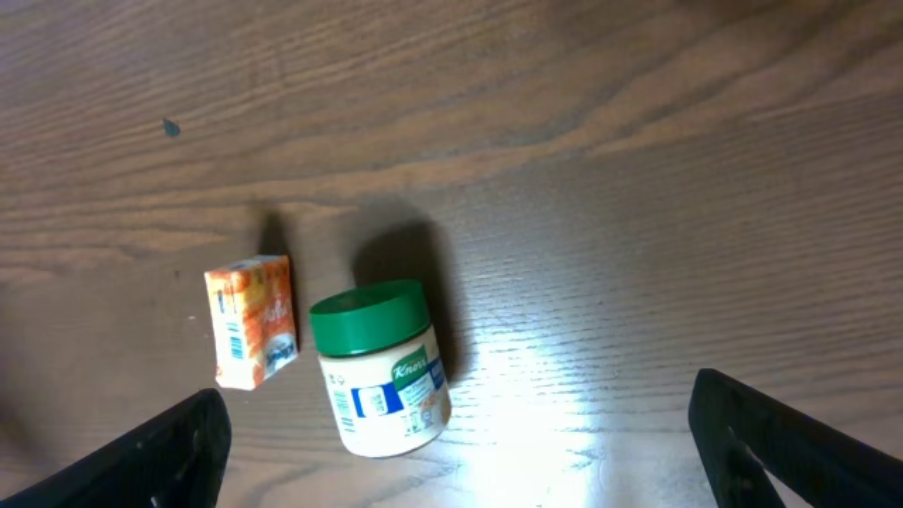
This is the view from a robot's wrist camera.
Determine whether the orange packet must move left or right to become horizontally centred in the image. Right
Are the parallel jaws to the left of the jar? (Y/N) N
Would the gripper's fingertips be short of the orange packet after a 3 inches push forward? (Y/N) Y
